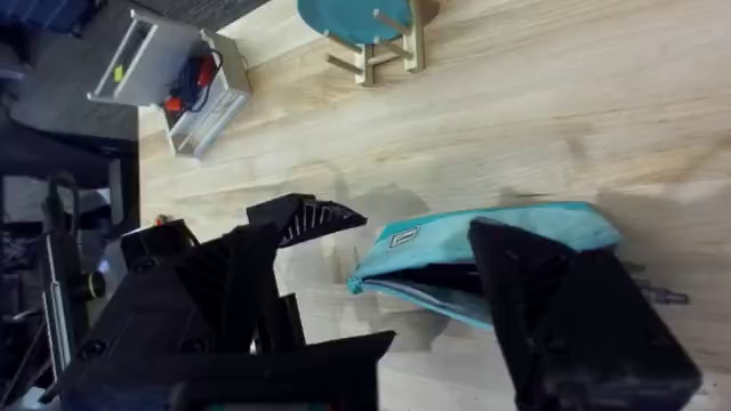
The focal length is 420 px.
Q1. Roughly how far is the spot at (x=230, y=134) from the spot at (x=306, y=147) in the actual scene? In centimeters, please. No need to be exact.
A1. roughly 18 centimeters

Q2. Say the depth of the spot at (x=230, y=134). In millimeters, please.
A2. 671 millimeters or so.

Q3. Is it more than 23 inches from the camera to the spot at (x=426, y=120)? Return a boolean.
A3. False

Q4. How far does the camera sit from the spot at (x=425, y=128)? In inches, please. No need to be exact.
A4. The spot at (x=425, y=128) sits about 17 inches away.

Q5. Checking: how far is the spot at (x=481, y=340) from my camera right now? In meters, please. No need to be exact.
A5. 0.40 meters.

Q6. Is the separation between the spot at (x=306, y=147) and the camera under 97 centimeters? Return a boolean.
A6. True

